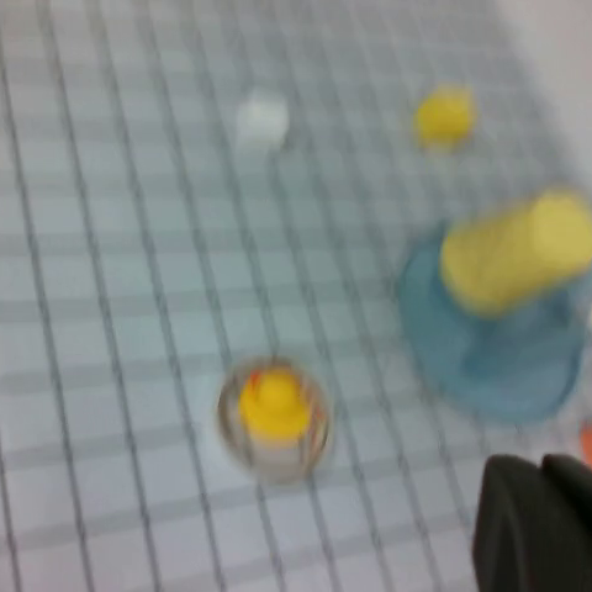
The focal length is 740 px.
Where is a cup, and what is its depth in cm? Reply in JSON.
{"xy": [518, 253], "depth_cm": 48.3}
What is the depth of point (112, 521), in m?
0.453
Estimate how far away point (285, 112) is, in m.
0.602
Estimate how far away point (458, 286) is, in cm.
52.9
